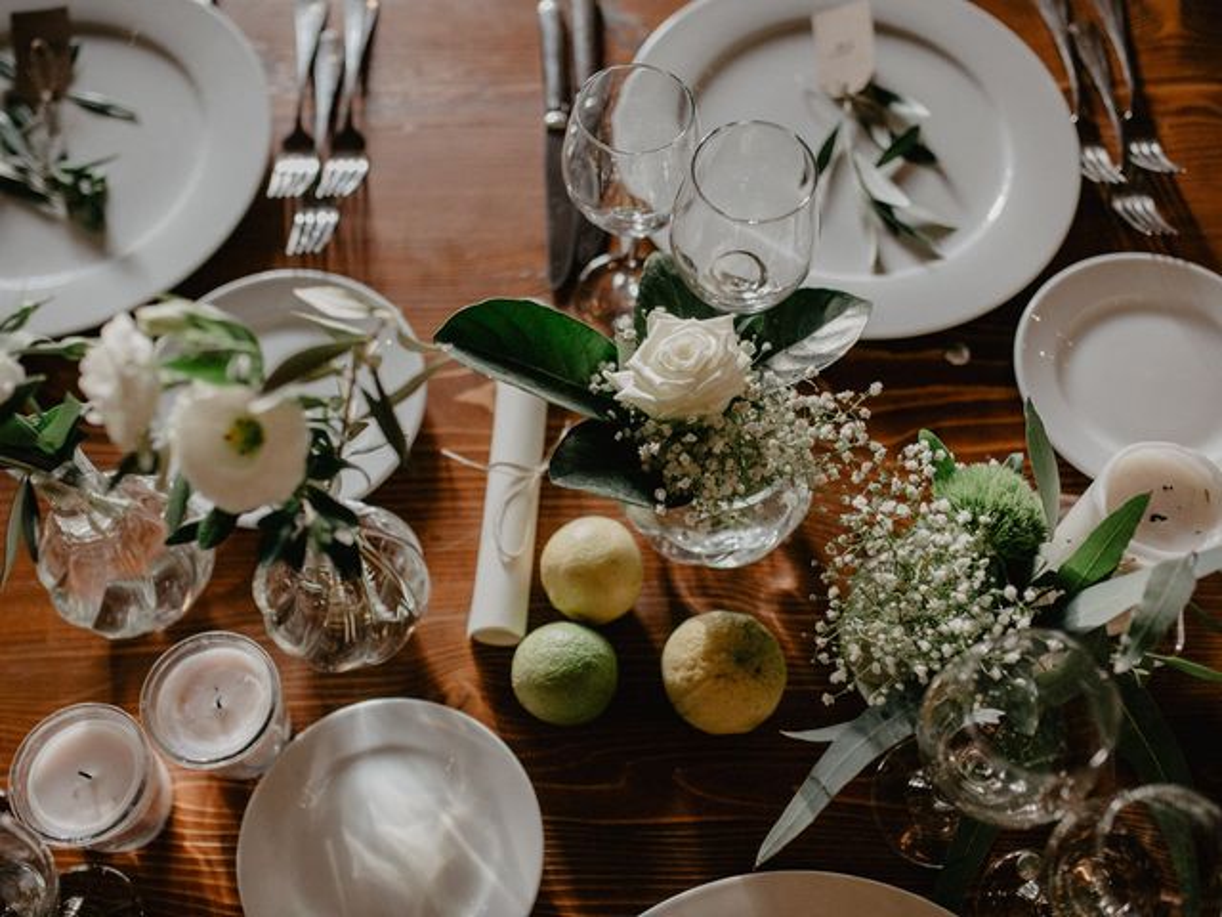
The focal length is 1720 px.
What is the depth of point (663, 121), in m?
1.07
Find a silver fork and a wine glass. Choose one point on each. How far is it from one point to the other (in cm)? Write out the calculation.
Silver fork: pixel (323, 98), depth ≈ 120.5 cm
Wine glass: pixel (625, 172), depth ≈ 103.8 cm
Offset in the image plane ≈ 22.5 cm
Depth offset = 120.5 − 103.8 = 16.7 cm
Total distance = √(offset in the image plane² + depth offset²) = √(22.5² + 16.7²) = 28.0 cm
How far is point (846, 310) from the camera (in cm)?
97.2
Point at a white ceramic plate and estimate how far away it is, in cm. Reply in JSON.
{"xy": [300, 333], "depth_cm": 113.5}
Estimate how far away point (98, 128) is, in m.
1.20
